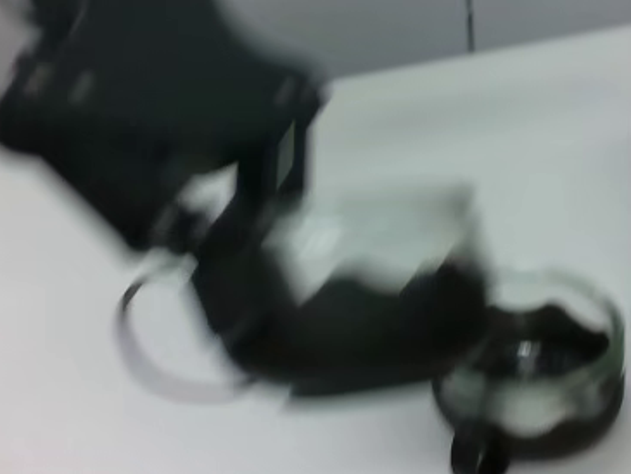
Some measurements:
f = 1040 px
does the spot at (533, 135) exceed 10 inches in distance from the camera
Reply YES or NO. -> YES.
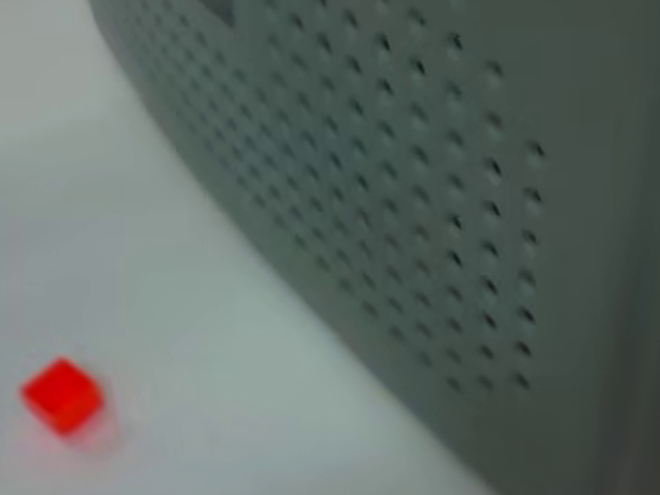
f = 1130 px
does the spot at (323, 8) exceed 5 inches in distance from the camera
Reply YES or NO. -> YES.
